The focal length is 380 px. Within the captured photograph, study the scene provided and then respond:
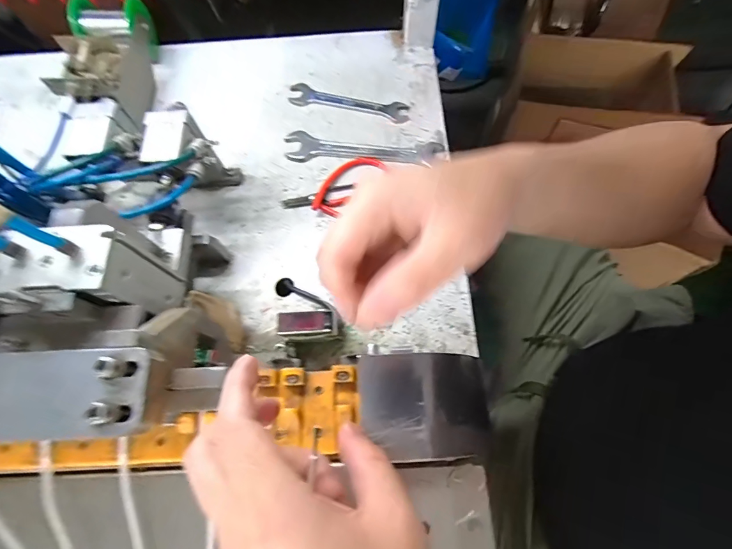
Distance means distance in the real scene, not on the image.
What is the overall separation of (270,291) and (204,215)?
0.13 meters

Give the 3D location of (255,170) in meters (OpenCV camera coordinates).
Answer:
(-0.139, -0.132, 0.473)

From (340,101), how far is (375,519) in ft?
1.56

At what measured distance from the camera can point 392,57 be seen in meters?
0.54

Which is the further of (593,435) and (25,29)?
(25,29)

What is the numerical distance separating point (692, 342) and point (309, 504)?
1.505ft

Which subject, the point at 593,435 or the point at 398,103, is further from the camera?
the point at 398,103

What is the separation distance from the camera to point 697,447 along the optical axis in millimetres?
396

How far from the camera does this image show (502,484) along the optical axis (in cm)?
35.6

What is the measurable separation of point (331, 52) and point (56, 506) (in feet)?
1.88

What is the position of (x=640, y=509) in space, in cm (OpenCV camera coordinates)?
(28.8, 24.7, 39.4)

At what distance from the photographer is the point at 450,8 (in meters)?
0.78

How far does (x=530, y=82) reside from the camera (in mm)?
1039

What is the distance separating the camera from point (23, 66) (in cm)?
57.6

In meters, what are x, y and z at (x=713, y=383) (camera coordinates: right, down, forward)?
(0.368, 0.116, 0.398)

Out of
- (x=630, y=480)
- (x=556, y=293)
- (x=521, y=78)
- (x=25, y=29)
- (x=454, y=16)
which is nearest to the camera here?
(x=630, y=480)

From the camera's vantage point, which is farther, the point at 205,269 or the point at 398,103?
the point at 398,103

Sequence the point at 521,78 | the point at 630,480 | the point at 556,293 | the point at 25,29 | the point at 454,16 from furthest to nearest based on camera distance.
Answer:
the point at 25,29 > the point at 521,78 > the point at 454,16 > the point at 556,293 > the point at 630,480

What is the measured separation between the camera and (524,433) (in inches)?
14.48

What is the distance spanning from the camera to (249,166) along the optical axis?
0.48m

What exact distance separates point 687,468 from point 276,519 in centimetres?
46.5

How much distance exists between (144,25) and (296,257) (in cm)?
39.6

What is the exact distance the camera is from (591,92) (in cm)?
107.4
